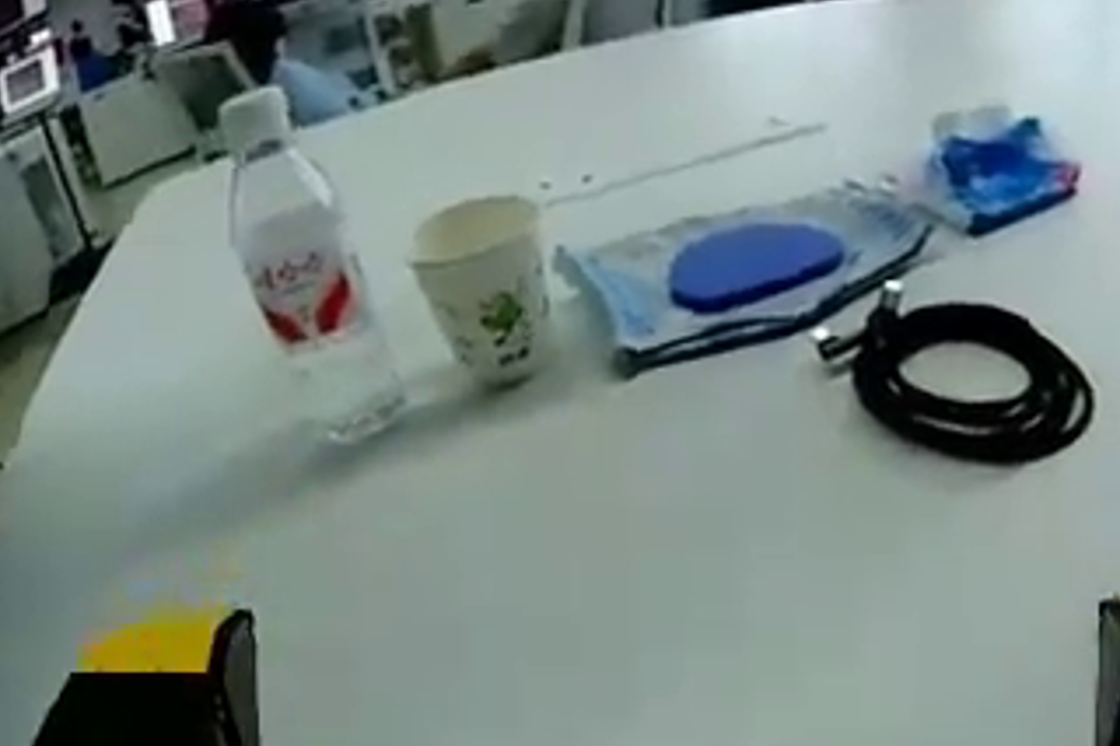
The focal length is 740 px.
### For a two-finger grasp, how wide is the paper cup at pixel (477, 260)?
(a) 37 mm (b) 92 mm (c) 59 mm
c

### how long the paper cup at pixel (477, 260) is?
(a) 213 mm (b) 45 mm (c) 97 mm
c

### depth from camera for the paper cup at pixel (477, 260)
(a) 336 mm (b) 109 mm (c) 191 mm (d) 590 mm
a

